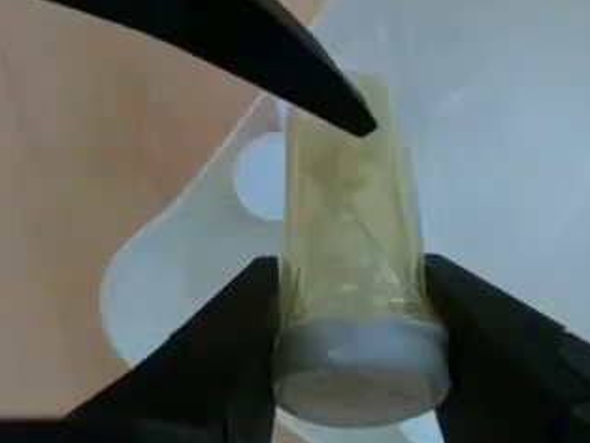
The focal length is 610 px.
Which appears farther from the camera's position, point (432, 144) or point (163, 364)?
point (432, 144)

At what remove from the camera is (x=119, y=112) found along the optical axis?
24.6cm

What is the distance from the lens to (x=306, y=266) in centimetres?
9.9

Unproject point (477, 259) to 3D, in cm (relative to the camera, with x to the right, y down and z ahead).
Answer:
(7.4, 1.5, 24.9)

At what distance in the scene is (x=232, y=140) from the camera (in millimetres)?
248

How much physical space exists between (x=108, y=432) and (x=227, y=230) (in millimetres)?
208

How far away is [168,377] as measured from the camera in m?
0.065

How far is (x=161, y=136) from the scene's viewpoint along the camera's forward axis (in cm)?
24.7

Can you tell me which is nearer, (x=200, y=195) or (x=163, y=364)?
(x=163, y=364)

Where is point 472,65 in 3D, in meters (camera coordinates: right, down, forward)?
(0.074, -0.065, 0.251)

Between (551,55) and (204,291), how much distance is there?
0.566 ft

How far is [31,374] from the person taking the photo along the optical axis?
241 mm

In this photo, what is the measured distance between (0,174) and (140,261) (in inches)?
2.59

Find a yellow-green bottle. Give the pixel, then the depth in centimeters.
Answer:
(344,223), 10.3 centimeters

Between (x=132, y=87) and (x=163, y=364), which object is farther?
(x=132, y=87)

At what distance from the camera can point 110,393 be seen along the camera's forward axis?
0.207ft

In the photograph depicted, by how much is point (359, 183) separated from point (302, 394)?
0.133ft

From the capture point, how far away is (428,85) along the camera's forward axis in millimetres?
250
